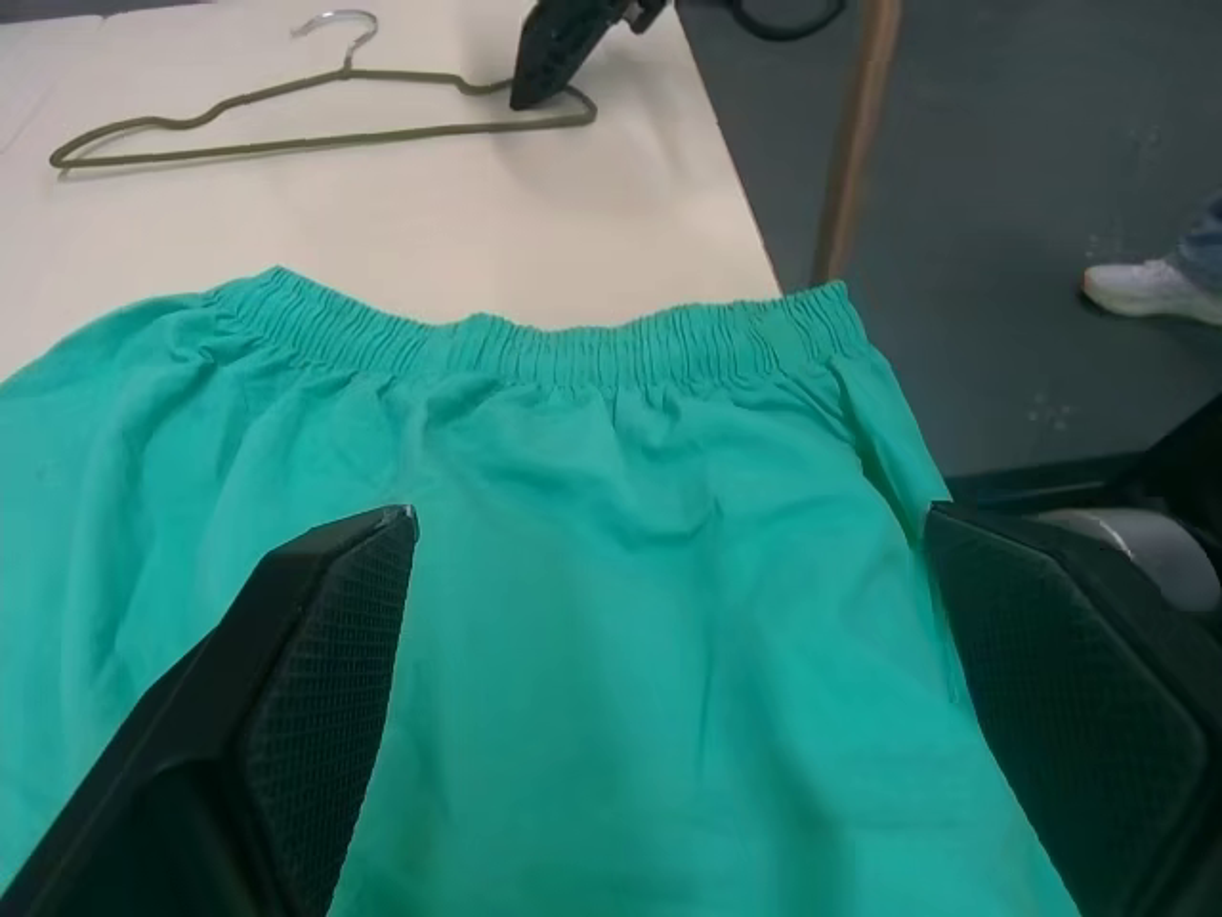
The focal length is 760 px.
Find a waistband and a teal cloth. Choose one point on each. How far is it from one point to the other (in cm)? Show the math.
Waistband: pixel (745, 339), depth ≈ 24.6 cm
Teal cloth: pixel (676, 698), depth ≈ 18.4 cm
Gap across the image ≈ 10.2 cm
Depth gap = 24.6 - 18.4 = 6.2 cm
Total distance = √(gap across the image² + depth gap²) = √(10.2² + 6.2²) = 11.9 cm
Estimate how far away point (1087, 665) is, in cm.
7.0
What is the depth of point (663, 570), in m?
0.206
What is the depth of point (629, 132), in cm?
37.3
